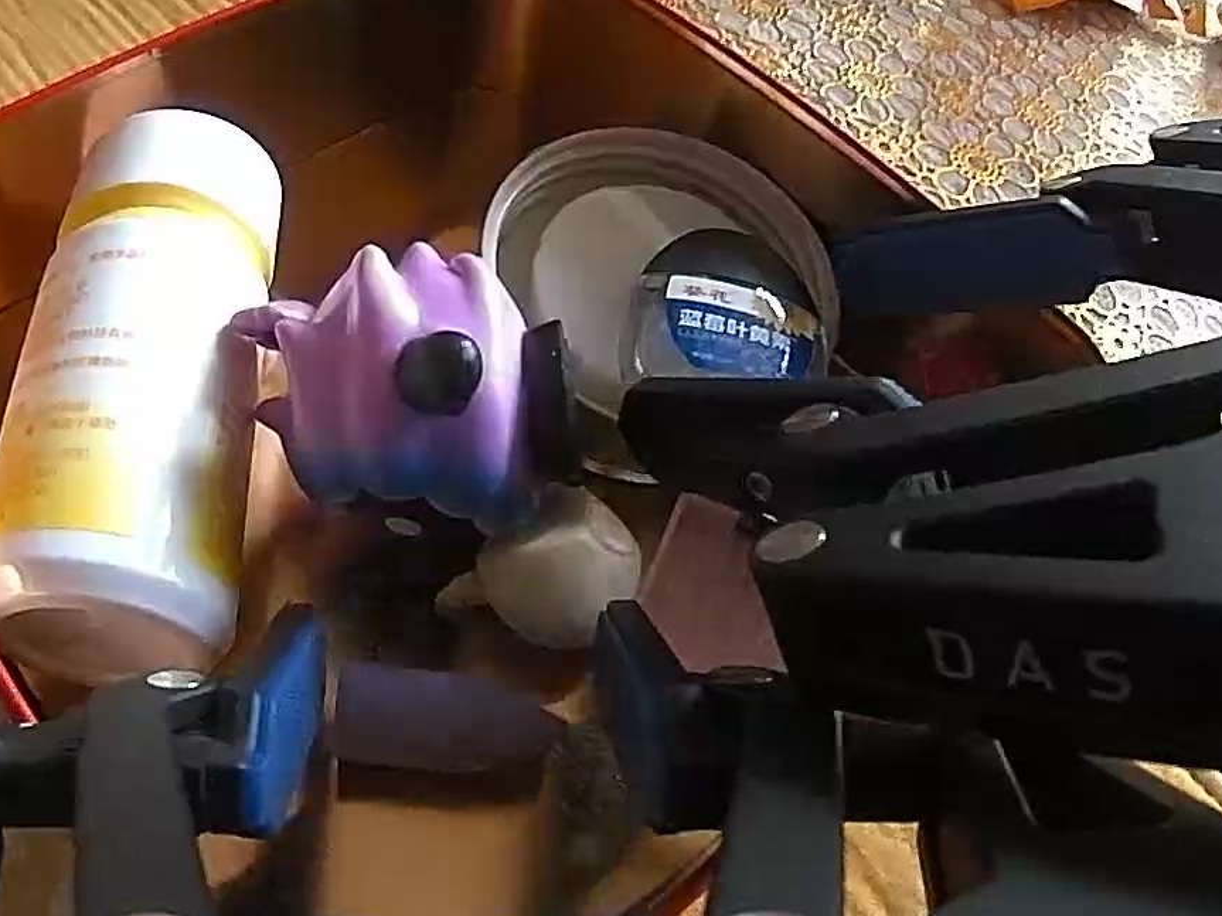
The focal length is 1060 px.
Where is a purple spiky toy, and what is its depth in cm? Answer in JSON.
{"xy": [417, 382], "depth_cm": 15.3}
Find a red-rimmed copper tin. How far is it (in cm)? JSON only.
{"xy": [133, 71], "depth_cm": 20.6}
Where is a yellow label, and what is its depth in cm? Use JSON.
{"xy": [133, 397], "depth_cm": 16.6}
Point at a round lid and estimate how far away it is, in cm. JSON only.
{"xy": [615, 227], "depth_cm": 22.2}
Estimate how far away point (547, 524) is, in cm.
17.7
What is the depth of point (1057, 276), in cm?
16.1
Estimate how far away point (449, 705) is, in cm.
17.5
